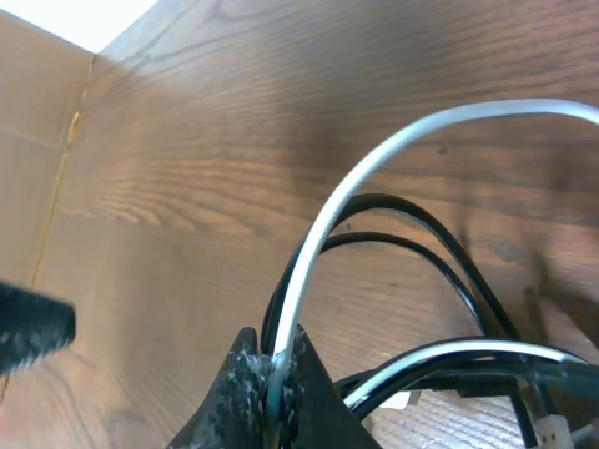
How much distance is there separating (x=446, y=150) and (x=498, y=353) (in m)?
0.113

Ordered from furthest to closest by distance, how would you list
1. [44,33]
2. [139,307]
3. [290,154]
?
1. [44,33]
2. [139,307]
3. [290,154]

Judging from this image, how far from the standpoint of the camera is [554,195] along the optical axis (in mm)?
179

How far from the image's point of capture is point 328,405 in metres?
0.062

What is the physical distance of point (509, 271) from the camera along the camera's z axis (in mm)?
184

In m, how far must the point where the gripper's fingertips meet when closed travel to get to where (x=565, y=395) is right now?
0.125

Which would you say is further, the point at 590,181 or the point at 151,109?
the point at 151,109

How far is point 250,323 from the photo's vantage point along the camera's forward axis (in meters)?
0.291

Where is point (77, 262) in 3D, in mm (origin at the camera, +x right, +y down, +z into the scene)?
(-340, 59, 592)

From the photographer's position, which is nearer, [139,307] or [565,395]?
[565,395]

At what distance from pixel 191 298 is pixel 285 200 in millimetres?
131

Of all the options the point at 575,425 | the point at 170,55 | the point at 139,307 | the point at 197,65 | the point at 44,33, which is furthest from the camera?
the point at 44,33

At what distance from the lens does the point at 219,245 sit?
0.340m

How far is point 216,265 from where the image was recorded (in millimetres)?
336

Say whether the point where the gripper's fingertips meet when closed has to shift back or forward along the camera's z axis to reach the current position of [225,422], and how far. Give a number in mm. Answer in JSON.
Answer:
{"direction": "back", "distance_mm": 37}

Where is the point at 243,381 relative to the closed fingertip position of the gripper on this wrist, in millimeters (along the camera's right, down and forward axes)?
(-1, -8, -25)

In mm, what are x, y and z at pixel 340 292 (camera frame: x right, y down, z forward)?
(23, 40, 243)

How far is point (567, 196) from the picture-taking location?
0.176 m

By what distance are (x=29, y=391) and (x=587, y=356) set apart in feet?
2.481

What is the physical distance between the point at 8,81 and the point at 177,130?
53.2 centimetres

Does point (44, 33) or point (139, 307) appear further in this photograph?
point (44, 33)

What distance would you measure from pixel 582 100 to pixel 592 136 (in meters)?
0.017

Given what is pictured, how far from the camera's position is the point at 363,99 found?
26.4cm

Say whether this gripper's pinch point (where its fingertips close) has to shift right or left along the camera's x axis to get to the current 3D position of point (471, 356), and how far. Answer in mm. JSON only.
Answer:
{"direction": "right", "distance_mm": 65}

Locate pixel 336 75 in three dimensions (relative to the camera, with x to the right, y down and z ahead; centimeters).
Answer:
(2.5, -10.5, 28.7)

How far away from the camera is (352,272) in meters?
0.240

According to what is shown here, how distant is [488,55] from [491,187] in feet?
0.232
